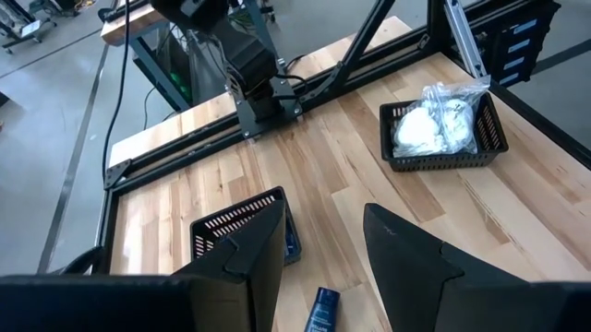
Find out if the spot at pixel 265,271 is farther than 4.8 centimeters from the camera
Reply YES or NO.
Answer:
YES
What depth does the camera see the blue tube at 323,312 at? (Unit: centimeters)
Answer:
Its depth is about 35.6 centimeters.
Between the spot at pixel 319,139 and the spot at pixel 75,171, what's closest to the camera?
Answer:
Looks like the spot at pixel 319,139.
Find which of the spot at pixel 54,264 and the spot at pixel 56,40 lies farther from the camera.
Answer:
The spot at pixel 56,40 is further away.
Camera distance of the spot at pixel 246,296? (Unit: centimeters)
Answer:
Maybe 5.7 centimeters.
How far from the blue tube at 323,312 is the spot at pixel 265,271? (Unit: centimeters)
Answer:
Best guess: 32.1 centimeters.
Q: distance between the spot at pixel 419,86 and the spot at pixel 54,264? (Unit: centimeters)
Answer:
About 223.3 centimeters.
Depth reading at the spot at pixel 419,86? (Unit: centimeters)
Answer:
The spot at pixel 419,86 sits about 55.7 centimeters away.
